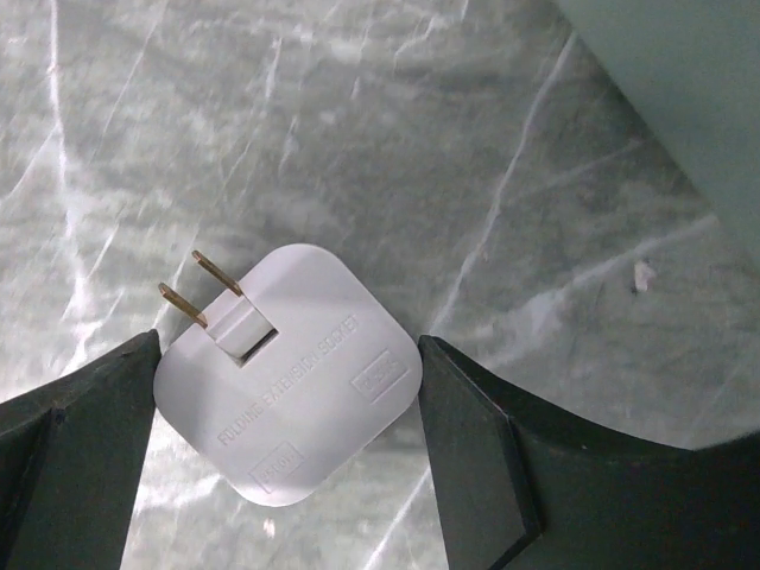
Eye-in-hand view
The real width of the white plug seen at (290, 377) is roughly 0.061 metres.
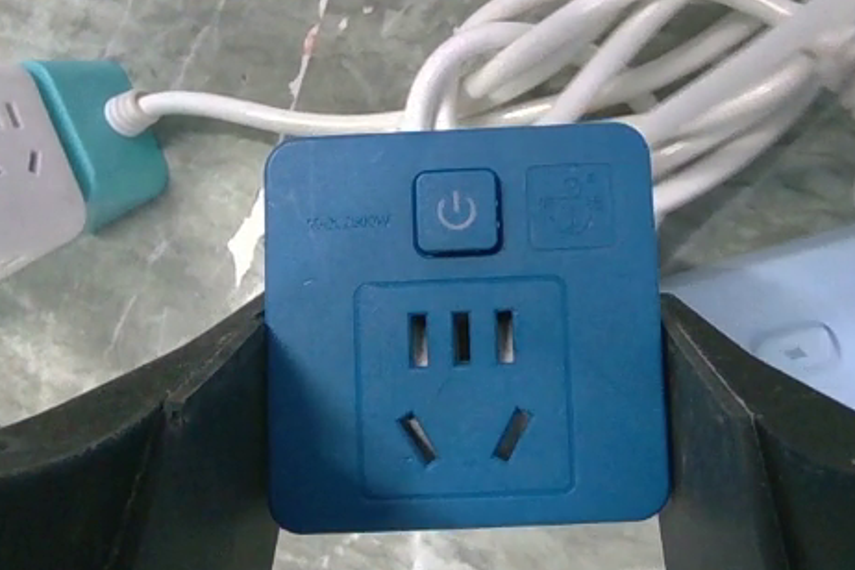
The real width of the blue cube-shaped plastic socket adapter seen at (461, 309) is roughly 0.057 metres.
